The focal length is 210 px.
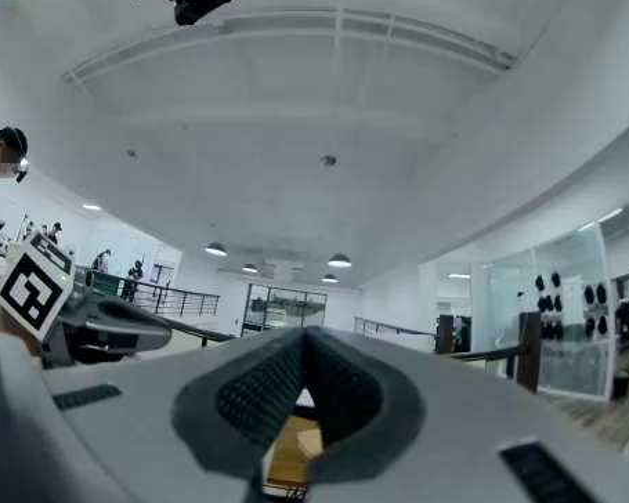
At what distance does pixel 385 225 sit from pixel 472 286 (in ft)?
7.578

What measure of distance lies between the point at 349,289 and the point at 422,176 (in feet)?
16.962

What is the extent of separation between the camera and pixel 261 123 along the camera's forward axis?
2.513 m

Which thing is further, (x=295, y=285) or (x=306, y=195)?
(x=295, y=285)

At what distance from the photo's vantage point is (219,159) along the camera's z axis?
322.3cm

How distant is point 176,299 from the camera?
18.164 feet

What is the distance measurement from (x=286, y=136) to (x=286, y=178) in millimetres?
961

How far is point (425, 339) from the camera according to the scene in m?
2.673

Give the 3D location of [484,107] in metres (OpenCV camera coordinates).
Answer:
(1.902, -1.516, 1.584)

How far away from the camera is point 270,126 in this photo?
8.364 feet

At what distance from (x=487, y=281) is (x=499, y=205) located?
2980 mm

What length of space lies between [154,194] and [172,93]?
2.338m

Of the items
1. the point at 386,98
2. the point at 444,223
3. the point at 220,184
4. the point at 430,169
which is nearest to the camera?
the point at 386,98

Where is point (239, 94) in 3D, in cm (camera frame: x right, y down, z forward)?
(-96.1, -198.5, 211.8)

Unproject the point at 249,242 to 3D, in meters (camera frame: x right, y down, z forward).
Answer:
(-1.989, -0.251, 6.208)

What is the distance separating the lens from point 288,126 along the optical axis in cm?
252.5

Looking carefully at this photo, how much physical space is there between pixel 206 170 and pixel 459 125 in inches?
166.50

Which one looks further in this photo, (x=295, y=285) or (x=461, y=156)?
(x=295, y=285)

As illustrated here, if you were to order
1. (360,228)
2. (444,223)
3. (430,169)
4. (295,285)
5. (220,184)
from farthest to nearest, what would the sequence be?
(295,285), (360,228), (220,184), (430,169), (444,223)

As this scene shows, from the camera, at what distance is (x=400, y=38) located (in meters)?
1.229

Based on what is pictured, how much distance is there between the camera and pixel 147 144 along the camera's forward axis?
283.6 centimetres

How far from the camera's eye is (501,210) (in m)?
1.563
